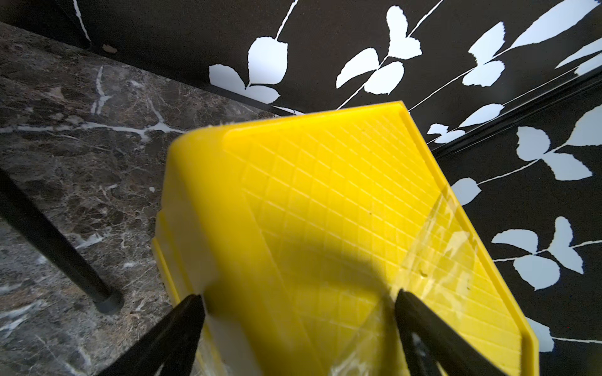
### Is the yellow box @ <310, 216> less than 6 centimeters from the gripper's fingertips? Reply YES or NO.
YES

